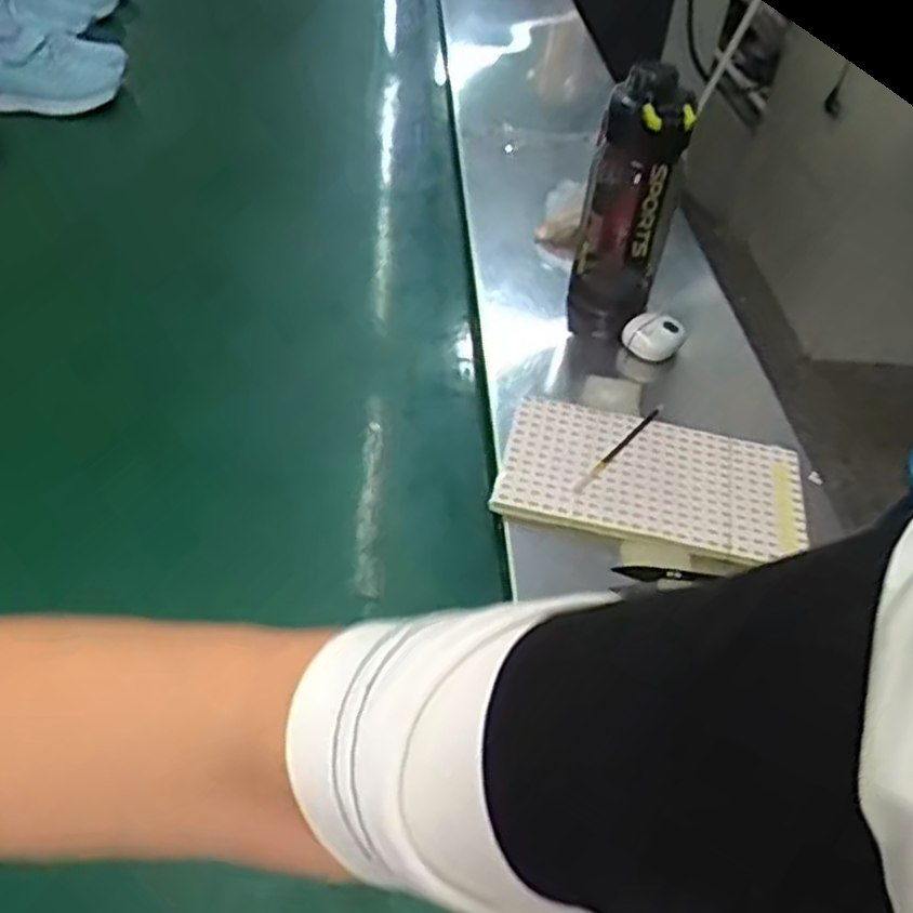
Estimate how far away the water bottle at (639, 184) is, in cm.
70.0
